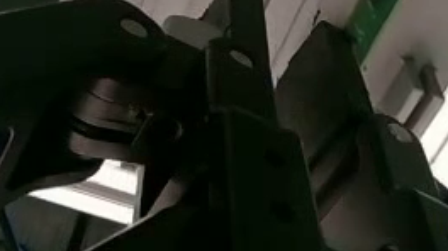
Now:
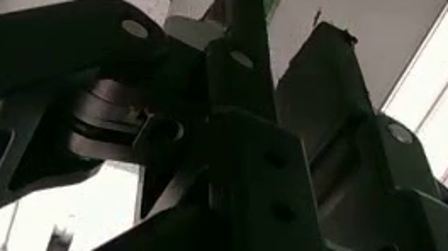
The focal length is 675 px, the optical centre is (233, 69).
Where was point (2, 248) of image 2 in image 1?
hidden
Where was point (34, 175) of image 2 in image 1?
on the gripper
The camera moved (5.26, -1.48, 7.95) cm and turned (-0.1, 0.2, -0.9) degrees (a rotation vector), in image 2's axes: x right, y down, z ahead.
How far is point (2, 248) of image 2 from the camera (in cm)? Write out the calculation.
Match in image 1: hidden, so can't triangulate
Depth ≈ 26.5 cm
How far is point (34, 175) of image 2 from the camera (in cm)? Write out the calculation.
Match in image 1: it moves with the camera, so can't triangulate
Depth ≈ 10.1 cm
